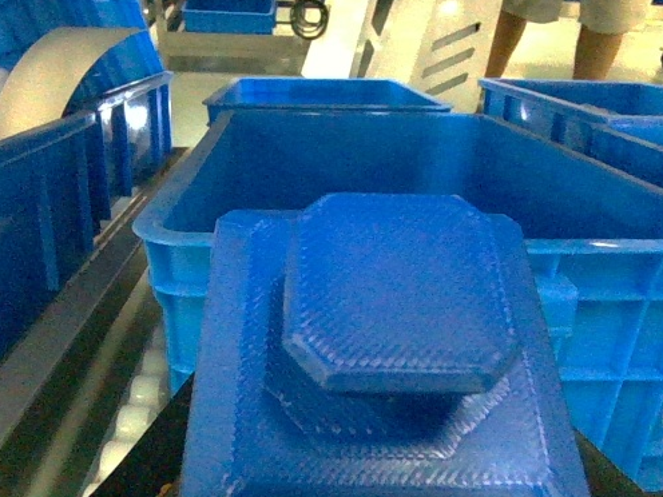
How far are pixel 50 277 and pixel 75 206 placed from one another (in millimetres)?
93

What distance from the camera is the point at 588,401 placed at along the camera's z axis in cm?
30.3

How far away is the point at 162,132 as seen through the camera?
97.9 centimetres

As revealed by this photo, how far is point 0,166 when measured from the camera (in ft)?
1.309

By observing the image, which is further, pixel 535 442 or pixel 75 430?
pixel 75 430

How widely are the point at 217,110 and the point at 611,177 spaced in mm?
448

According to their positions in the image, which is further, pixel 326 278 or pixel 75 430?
pixel 75 430

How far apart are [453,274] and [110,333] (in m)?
0.485

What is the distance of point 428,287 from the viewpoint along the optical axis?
2.49 inches

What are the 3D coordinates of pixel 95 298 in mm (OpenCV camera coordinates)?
(-214, 46, 481)

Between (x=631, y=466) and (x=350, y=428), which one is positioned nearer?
(x=350, y=428)

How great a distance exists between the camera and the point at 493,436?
6.2 centimetres

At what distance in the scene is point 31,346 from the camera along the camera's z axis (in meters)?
0.408

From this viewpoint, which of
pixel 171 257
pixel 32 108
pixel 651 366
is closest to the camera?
pixel 171 257

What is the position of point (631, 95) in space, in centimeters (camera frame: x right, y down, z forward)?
(60.8, -31.2, 111.9)

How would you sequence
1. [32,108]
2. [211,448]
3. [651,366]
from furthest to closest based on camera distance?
1. [32,108]
2. [651,366]
3. [211,448]

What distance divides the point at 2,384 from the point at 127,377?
0.102m

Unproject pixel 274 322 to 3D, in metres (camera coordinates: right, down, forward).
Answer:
(-0.007, 0.009, 0.064)

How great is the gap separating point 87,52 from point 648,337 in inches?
22.30

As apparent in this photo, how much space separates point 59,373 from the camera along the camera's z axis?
1.288 feet

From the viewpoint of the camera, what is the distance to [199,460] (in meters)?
0.057

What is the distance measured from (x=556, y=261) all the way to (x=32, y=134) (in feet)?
1.396

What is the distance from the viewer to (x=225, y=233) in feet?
0.223
